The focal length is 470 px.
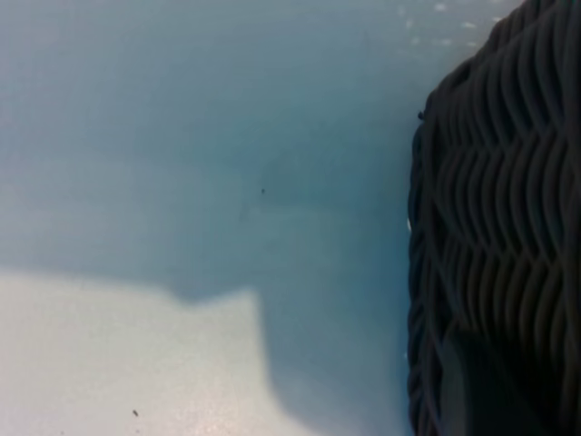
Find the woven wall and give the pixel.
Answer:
(499, 226)

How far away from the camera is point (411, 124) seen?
0.16 m
